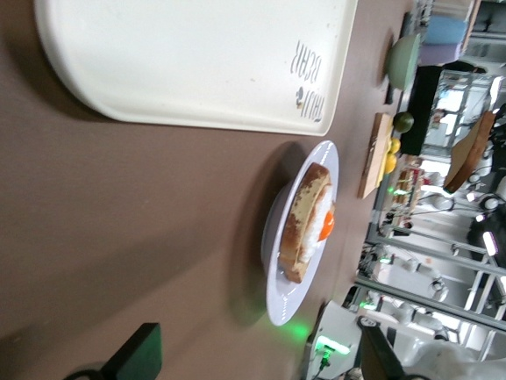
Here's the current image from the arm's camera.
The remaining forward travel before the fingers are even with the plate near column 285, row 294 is 23.5 cm.
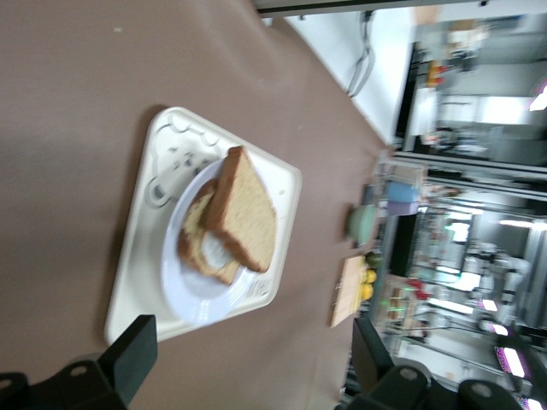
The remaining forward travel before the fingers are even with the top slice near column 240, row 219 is 22.5 cm.
